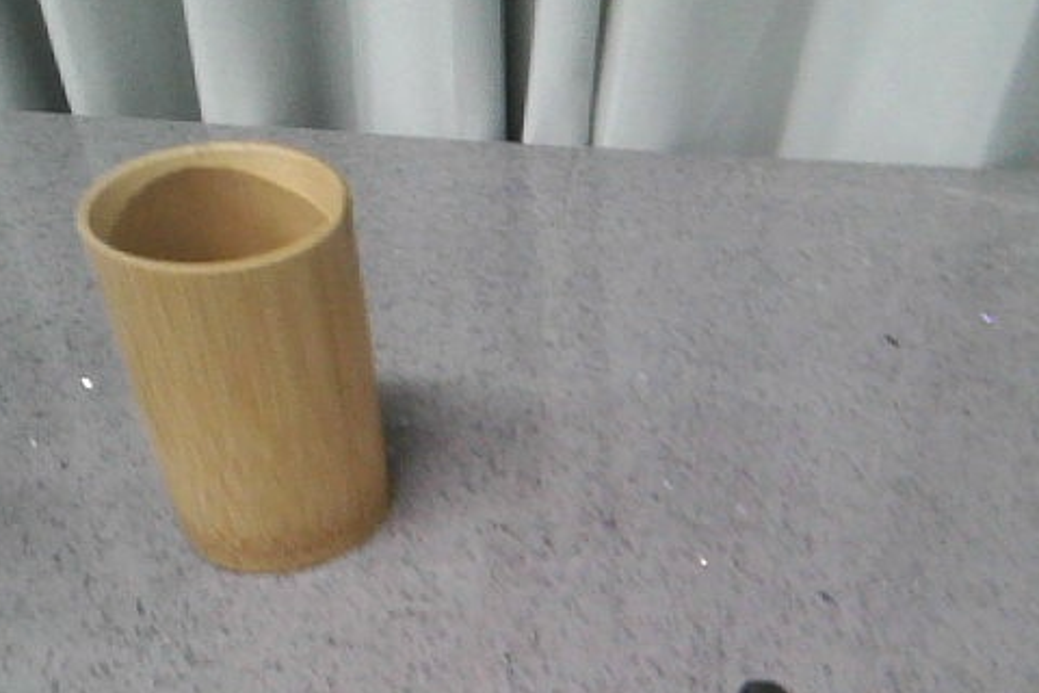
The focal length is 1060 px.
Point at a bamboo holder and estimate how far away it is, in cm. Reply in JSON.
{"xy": [226, 299], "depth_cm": 29.6}
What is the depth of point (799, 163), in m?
0.634
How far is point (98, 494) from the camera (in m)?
0.410
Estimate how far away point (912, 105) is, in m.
0.632
